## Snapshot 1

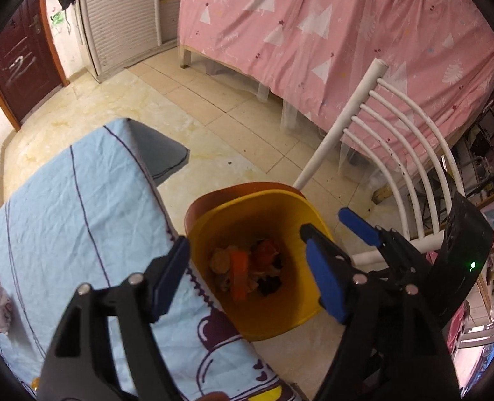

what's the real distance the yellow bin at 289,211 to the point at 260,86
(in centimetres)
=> 106.8 centimetres.
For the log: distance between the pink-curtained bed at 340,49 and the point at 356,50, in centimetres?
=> 8.7 centimetres.
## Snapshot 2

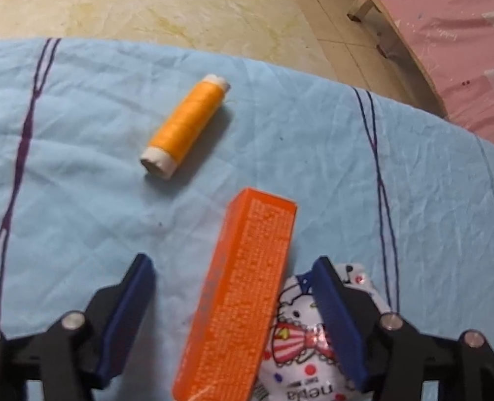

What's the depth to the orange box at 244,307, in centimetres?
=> 10.7 centimetres.
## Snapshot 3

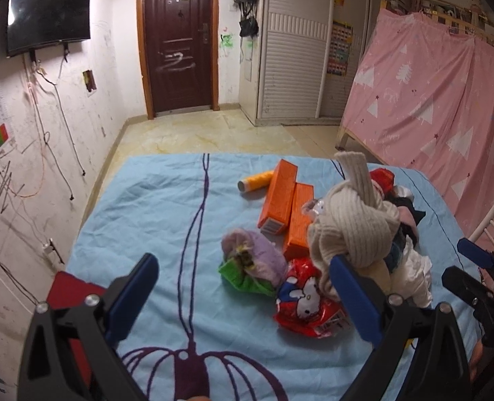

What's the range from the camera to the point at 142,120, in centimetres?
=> 225.6 centimetres.
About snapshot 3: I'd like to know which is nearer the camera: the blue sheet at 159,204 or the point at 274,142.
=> The blue sheet at 159,204.
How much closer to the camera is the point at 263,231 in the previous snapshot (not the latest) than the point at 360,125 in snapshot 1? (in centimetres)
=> 21.8 centimetres.
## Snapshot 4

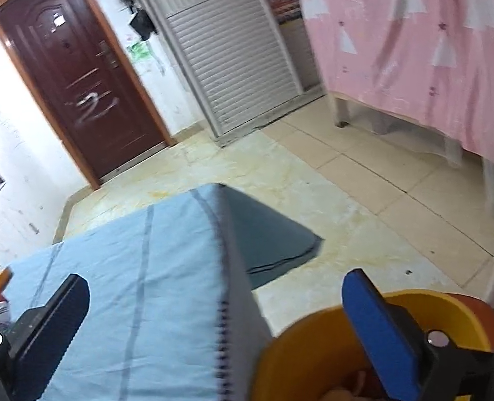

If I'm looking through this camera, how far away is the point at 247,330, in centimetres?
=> 26.0 centimetres.
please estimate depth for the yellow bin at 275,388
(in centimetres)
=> 26.9 centimetres.
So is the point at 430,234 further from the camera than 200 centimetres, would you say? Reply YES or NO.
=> NO.
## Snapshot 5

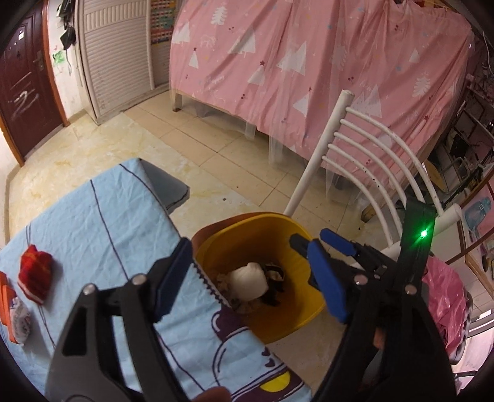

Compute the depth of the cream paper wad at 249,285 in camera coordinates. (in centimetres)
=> 41.9 centimetres.
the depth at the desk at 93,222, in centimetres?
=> 18.3 centimetres.
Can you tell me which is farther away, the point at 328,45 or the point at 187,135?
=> The point at 187,135.
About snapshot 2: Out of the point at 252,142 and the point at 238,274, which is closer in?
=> The point at 238,274.
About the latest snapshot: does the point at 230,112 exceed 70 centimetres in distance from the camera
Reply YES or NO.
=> YES.
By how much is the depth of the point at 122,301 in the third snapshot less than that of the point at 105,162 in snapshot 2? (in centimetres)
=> 6.5 centimetres.
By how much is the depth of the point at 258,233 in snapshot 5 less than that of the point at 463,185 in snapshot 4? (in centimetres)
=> 72.3 centimetres.
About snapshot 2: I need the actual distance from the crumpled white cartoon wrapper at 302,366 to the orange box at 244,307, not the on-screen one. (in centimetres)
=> 3.2 centimetres.
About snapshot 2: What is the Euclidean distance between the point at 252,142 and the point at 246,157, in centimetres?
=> 0.9 centimetres.
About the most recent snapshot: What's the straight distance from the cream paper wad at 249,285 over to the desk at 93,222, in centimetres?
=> 35.9 centimetres.
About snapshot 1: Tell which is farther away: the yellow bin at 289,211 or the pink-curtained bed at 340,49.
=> The pink-curtained bed.
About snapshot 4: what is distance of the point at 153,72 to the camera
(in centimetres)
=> 239.2 centimetres.
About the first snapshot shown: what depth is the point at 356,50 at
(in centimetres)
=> 65.6 centimetres.
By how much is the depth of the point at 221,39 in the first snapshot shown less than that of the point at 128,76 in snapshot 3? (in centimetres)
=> 81.9 centimetres.
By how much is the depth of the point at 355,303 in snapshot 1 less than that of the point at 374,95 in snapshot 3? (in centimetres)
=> 124.6 centimetres.
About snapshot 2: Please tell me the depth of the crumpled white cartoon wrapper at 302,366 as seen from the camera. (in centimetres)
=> 10.1 centimetres.
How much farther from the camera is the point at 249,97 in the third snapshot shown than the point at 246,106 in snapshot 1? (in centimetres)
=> 80.2 centimetres.
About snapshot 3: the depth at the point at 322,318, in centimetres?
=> 12.6 centimetres.
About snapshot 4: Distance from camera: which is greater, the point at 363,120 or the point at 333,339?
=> The point at 363,120.
